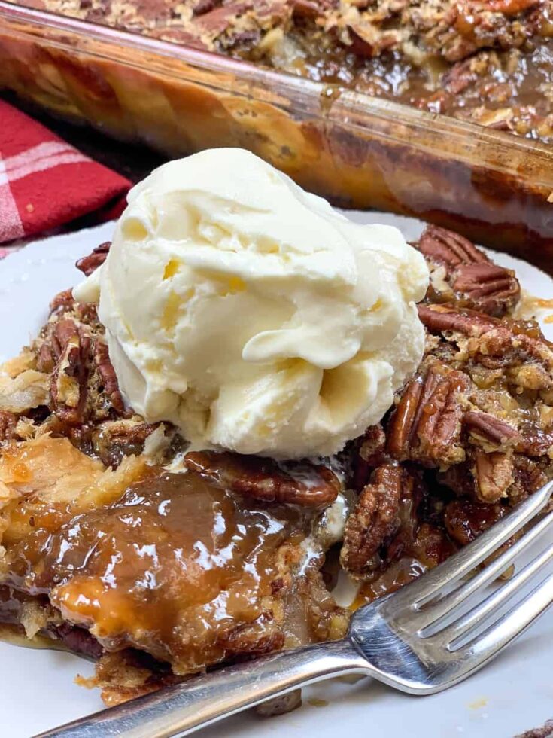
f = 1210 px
<question>Quick sanity check: the scoop of vanilla ice cream at pixel x=255, y=308 more than 40 cm out from the camera? (yes/no)</question>
<answer>No</answer>
<question>Between pixel x=431, y=151 and pixel x=539, y=419, what's closest to the camera?</question>
<answer>pixel x=539, y=419</answer>
<question>Given pixel x=508, y=153 and pixel x=229, y=471, return the one closer to the camera.</question>
<answer>pixel x=229, y=471</answer>
<question>Say whether the chopped pecan piece at pixel x=267, y=478 is located less than 39 cm from the camera that shot this. (yes/no)</question>
<answer>Yes</answer>
<question>I want to know how far the chopped pecan piece at pixel x=267, y=478 is from the scoop of vanilla ice cream at pixel x=255, y=308. Use centimetres.</question>
<answer>3.2</answer>
<question>If I drew a straight line from pixel x=539, y=419 to pixel x=229, y=471, how long would it be (centimetres)?</question>
<answer>6.3</answer>
